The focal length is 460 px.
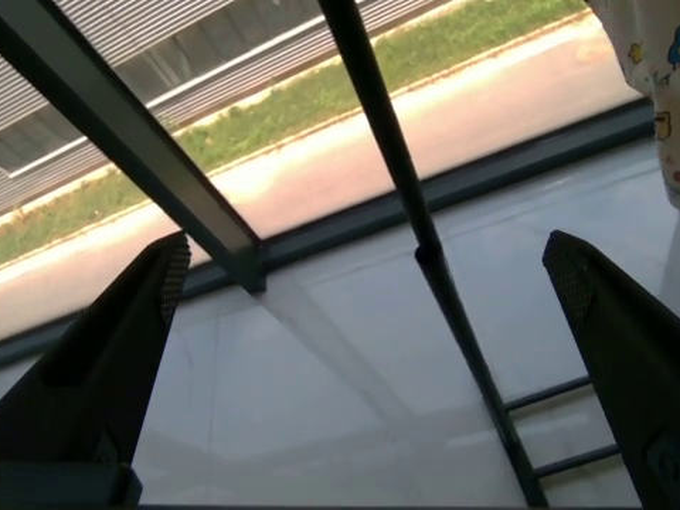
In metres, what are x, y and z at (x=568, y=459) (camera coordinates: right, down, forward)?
(0.432, 0.387, 0.877)

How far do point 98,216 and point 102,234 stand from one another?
0.066 meters

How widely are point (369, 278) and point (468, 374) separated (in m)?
0.337

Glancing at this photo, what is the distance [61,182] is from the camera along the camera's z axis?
1.093 metres

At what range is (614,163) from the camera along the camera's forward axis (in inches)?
45.01

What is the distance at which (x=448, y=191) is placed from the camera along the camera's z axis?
1171 mm

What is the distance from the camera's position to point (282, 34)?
0.932m

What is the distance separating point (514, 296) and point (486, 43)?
57.0 cm

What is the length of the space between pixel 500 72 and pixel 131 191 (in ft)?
3.101

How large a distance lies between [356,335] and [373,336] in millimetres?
43

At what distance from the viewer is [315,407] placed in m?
1.062

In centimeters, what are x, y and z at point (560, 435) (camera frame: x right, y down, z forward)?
(43.0, 35.3, 90.7)

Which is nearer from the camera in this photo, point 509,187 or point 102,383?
point 102,383

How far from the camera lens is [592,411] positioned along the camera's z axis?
90.6 centimetres

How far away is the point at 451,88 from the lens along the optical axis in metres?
1.085

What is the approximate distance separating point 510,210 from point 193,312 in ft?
2.939

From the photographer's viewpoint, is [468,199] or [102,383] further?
[468,199]

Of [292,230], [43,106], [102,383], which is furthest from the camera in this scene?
[292,230]

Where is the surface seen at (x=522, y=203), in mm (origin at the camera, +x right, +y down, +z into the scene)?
(453, -129, 1162)

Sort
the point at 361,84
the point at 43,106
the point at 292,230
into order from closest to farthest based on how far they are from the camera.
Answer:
the point at 361,84 < the point at 43,106 < the point at 292,230

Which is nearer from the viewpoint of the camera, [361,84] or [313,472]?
[361,84]

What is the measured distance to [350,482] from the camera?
963mm

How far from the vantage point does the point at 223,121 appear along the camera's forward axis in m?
1.059
